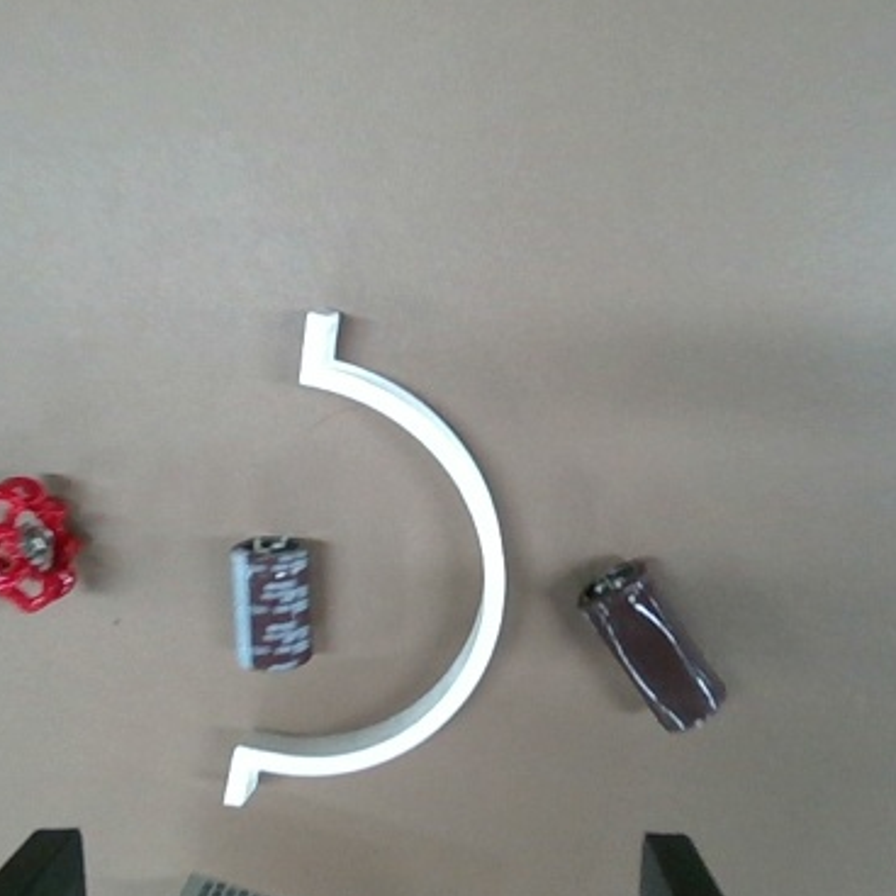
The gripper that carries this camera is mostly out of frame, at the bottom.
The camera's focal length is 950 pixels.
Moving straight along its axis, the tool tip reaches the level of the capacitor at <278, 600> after 0.198 m.
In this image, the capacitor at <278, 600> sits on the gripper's left.
